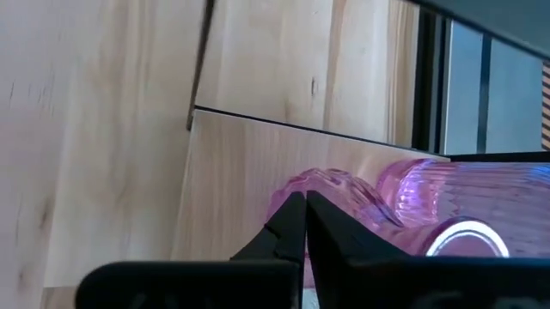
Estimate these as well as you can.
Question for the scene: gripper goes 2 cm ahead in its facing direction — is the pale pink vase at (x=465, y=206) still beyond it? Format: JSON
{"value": true}
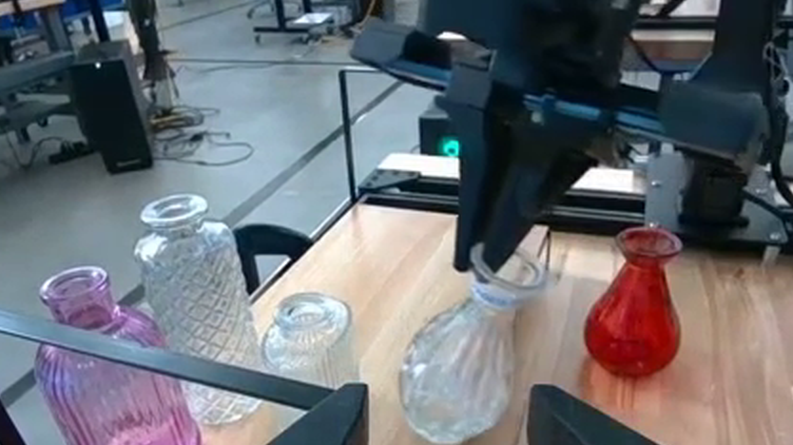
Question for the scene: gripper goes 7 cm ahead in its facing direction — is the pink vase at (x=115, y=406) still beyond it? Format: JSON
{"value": true}
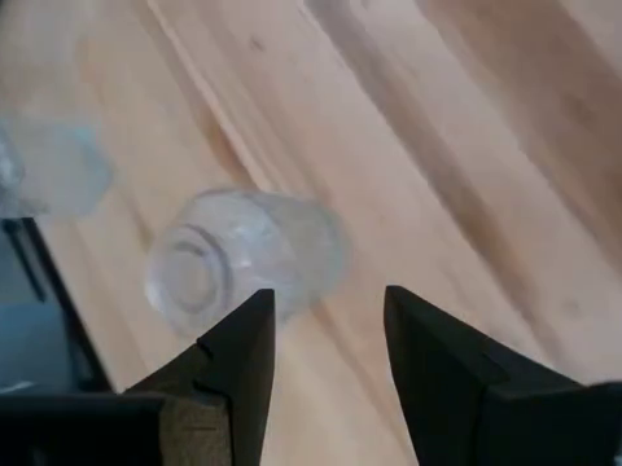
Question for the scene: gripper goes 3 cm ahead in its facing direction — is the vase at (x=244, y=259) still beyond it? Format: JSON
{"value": true}
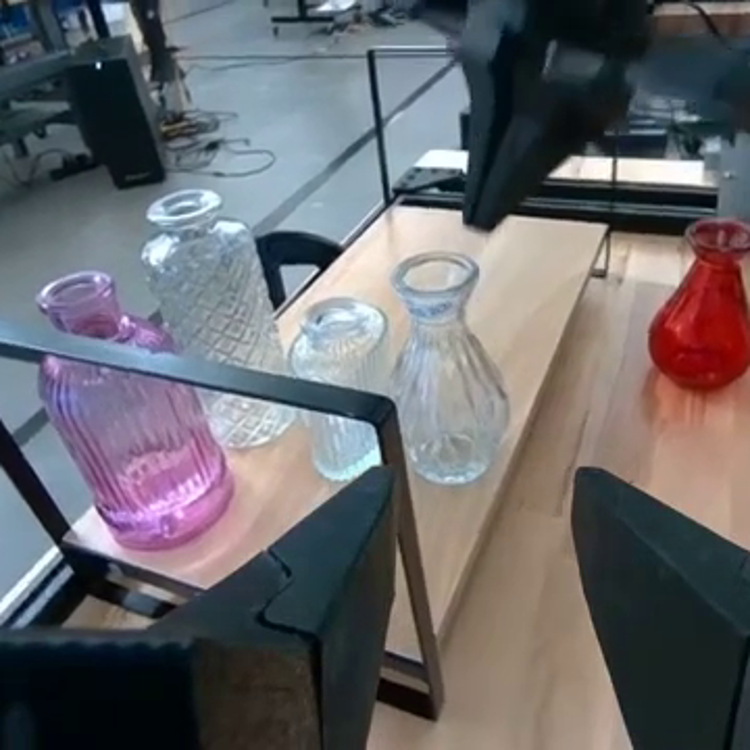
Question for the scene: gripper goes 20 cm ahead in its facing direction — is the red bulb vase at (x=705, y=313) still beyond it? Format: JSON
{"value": true}
